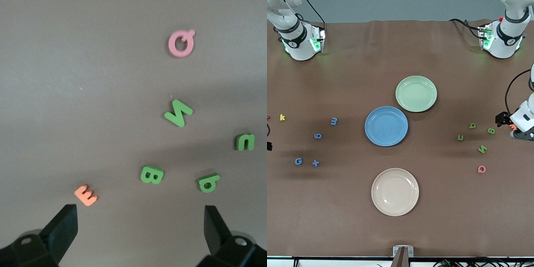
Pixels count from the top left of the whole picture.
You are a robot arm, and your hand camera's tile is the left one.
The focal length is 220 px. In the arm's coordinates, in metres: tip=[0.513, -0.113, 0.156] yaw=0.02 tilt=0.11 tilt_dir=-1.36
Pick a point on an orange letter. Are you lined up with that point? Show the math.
Orange letter: at (86, 194)
Spot straight below the gripper: (145, 156)
Error right in the picture ≈ -0.091 m
Error up in the picture ≈ -0.058 m
Picture right, in the arm's axes = (cos(yaw), sin(yaw)) = (cos(0.02), sin(0.02)) = (1.000, 0.020)
Picture up, in the arm's axes = (-sin(yaw), cos(yaw)) = (-0.020, 1.000)
Move = error right × picture right + error up × picture up = -0.091 × (1.000, 0.020) + (-0.058) × (-0.020, 1.000) = (-0.090, -0.060) m
Target = tip + move = (0.513, -0.113) + (-0.090, -0.060) = (0.423, -0.173) m
Length of the move = √((-0.090)² + (-0.060)²) = 0.108 m
Lined up (within 0.02 m)? 0.108 ≥ 0.02, so no
